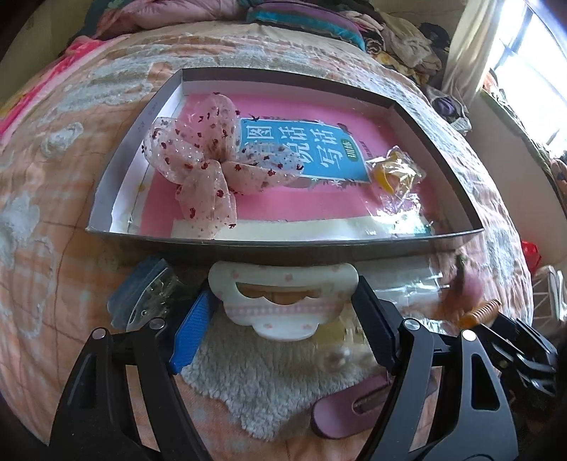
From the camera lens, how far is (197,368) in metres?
0.09

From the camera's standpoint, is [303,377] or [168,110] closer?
[303,377]

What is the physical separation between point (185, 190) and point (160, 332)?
0.08 m

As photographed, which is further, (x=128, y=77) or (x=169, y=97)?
(x=128, y=77)

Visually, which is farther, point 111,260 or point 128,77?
point 128,77

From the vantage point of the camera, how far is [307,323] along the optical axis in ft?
0.32

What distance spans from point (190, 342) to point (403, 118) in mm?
332

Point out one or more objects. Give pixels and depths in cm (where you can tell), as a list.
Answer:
- blue clear case (141, 301)
- window (532, 71)
- shallow dark box (283, 244): 9.8 cm
- sheer dotted bow (201, 166): 11.7 cm
- mauve flat clip (354, 407): 8.6 cm
- clear plastic packet (400, 287)

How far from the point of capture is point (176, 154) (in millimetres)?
117

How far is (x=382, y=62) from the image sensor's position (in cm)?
109.1

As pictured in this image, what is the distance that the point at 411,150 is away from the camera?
9.30 inches

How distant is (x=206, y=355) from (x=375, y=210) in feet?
0.53

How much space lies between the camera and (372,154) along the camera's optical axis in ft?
0.69

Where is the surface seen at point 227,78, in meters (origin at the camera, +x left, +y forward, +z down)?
(0.066, 0.213, -0.177)

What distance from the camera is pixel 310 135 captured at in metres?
0.20

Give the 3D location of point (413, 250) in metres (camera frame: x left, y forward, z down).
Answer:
(-0.095, 0.138, 0.018)

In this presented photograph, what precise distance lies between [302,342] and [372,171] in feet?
0.50

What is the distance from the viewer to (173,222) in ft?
0.43
